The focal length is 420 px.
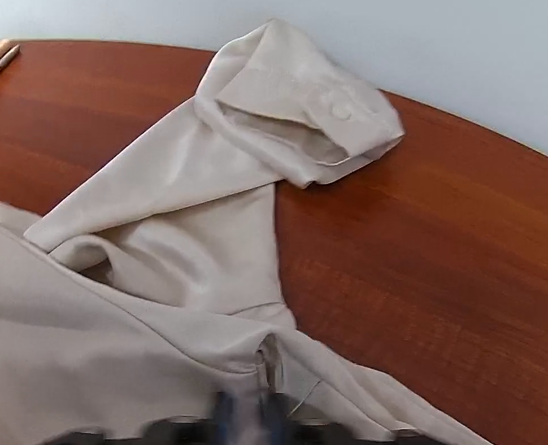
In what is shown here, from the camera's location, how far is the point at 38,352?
0.149 metres

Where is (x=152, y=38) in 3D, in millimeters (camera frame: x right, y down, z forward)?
(-115, -189, 382)

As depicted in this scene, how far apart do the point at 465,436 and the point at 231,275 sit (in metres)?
0.128

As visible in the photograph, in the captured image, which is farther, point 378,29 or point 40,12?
point 40,12

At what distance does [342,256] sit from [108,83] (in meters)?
0.265

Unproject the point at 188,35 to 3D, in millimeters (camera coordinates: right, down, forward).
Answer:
(-75, -178, 363)

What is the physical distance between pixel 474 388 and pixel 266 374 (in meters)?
0.101

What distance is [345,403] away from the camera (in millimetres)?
138

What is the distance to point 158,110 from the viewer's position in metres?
0.306

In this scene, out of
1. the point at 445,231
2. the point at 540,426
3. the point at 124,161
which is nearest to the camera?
the point at 540,426

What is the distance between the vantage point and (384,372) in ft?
0.524

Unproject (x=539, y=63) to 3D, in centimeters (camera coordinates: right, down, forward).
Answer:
(17.3, -11.3, 22.5)

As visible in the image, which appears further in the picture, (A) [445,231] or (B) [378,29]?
(B) [378,29]

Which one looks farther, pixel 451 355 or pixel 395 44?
pixel 395 44

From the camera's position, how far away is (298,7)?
29.4 centimetres

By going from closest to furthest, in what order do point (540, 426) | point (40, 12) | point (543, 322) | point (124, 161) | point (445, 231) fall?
point (540, 426) < point (543, 322) < point (445, 231) < point (124, 161) < point (40, 12)

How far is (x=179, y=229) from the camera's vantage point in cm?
22.1

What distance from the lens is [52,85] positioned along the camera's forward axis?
360mm

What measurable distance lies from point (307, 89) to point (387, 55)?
0.292 ft

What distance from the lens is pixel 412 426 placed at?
0.476 feet

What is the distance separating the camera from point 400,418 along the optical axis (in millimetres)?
147

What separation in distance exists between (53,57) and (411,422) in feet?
1.560

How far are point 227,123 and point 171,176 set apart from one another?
0.158 feet
